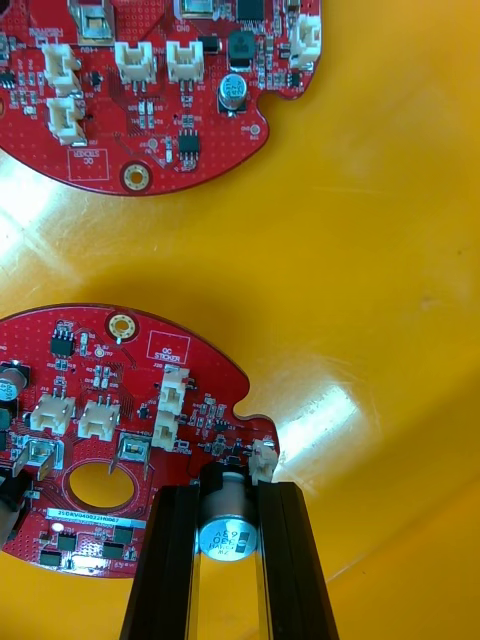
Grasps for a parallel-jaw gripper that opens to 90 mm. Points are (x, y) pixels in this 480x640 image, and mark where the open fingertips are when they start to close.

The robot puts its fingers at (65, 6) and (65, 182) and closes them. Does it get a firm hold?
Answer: Yes

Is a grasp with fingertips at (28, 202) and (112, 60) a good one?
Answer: No

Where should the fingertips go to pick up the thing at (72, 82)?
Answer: [[65, 181], [70, 7]]

